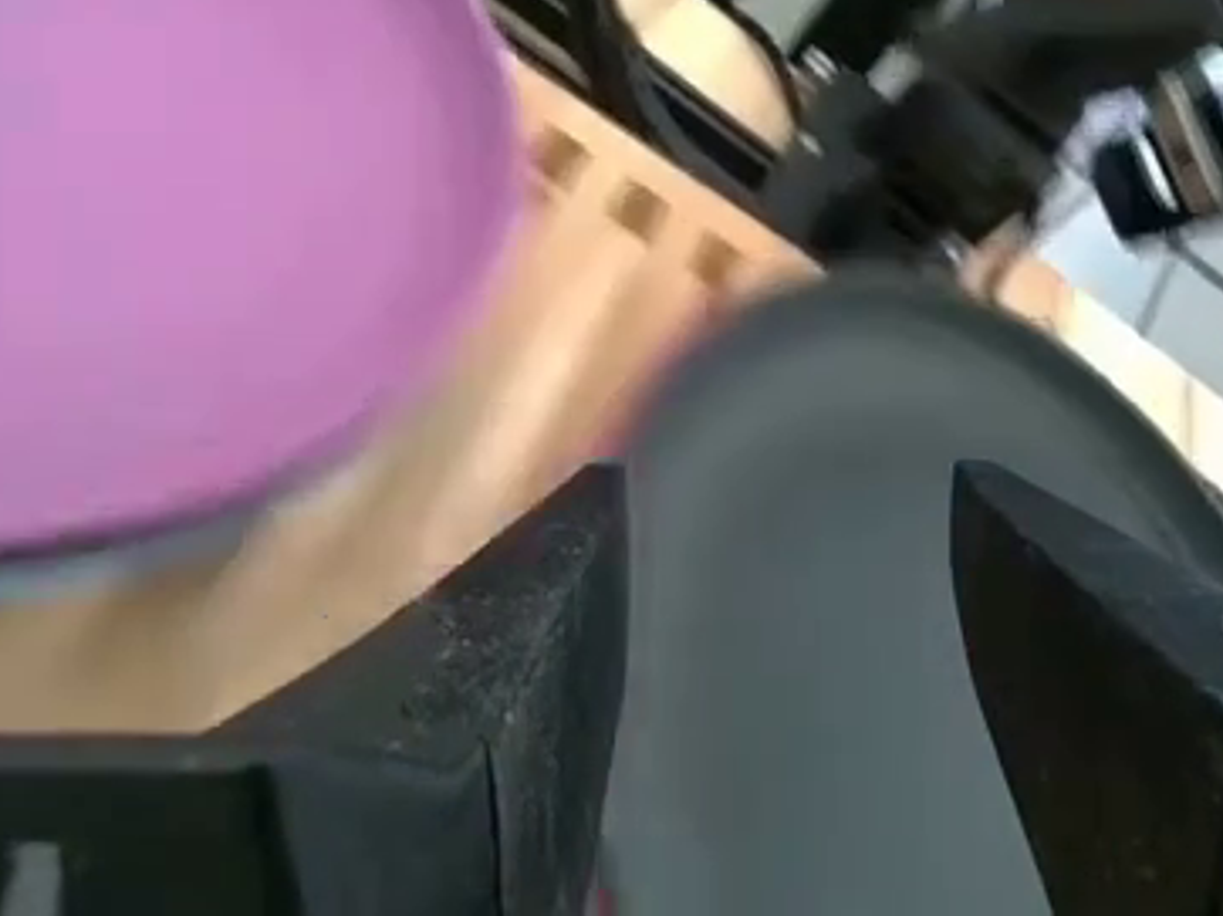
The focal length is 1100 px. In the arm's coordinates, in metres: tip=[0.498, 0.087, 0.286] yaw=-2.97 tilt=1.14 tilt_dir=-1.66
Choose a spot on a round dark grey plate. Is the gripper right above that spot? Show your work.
Round dark grey plate: pixel (809, 796)
Going straight down, the gripper lands at: (440, 793)
Gap right in the picture ≈ 0.074 m
Gap up in the picture ≈ 0.012 m
Picture right, in the arm's axes = (cos(yaw), sin(yaw)) = (cos(-2.97), sin(-2.97)) = (-0.985, -0.171)
Picture up, in the arm's axes = (-sin(yaw), cos(yaw)) = (0.171, -0.985)
Move = gap right × picture right + gap up × picture up = 0.074 × (-0.985, -0.171) + 0.012 × (0.171, -0.985) = (-0.071, -0.024) m
New position = tip + move = (0.498, 0.087) + (-0.071, -0.024) = (0.427, 0.063) m
Distance to move = √((-0.071)² + (-0.024)²) = 0.075 m
Lined up (within 0.02 m)? 0.075 ≥ 0.02, so no
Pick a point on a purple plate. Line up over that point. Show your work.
Purple plate: pixel (72, 109)
Going straight down, the gripper lands at: (440, 793)
Gap right in the picture ≈ -0.094 m
Gap up in the picture ≈ 0.109 m
Picture right, in the arm's axes = (cos(yaw), sin(yaw)) = (cos(-2.97), sin(-2.97)) = (-0.985, -0.171)
Picture up, in the arm's axes = (-sin(yaw), cos(yaw)) = (0.171, -0.985)
Move = gap right × picture right + gap up × picture up = -0.094 × (-0.985, -0.171) + 0.109 × (0.171, -0.985) = (0.111, -0.091) m
New position = tip + move = (0.498, 0.087) + (0.111, -0.091) = (0.609, -0.004) m
Distance to move = √(0.111² + (-0.091)²) = 0.144 m
Already lined up (within 0.02 m)? 0.144 ≥ 0.02, so no
